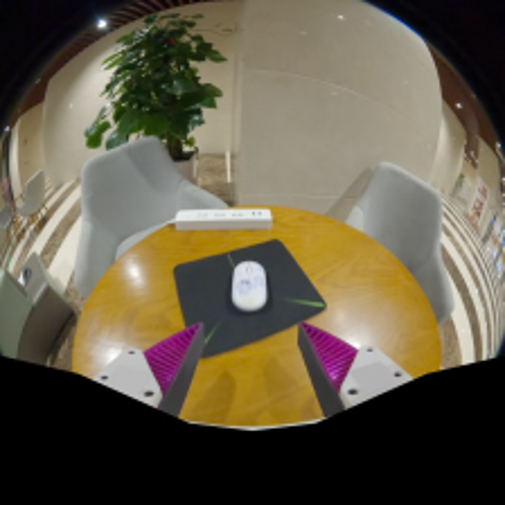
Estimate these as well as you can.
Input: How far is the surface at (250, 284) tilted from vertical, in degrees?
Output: ~87°
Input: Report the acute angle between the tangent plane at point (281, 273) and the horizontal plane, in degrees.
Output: ~1°
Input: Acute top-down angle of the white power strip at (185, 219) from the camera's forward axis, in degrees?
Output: ~84°
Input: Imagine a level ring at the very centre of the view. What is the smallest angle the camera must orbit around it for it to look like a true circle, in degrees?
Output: ~44°
